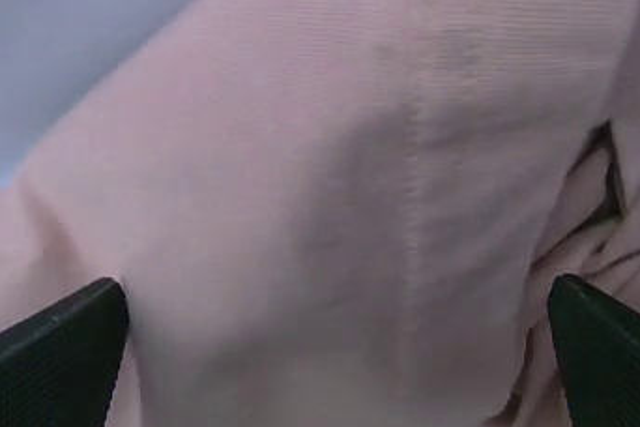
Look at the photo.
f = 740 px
Do I correct left or right to get aligned with the pink cloth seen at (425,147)?
Answer: right
depth from camera for the pink cloth
Answer in cm. Number only.
Answer: 11.4
